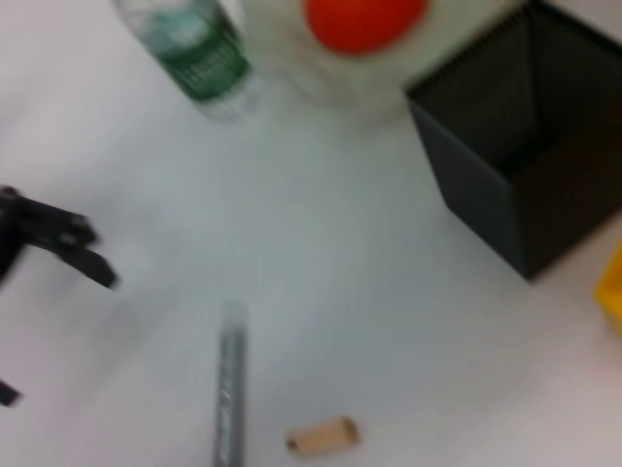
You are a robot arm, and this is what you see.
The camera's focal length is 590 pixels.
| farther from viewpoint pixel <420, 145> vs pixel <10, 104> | pixel <10, 104> |
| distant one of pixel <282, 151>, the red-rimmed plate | not visible |
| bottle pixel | <199, 53> |
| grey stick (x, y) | <230, 394> |
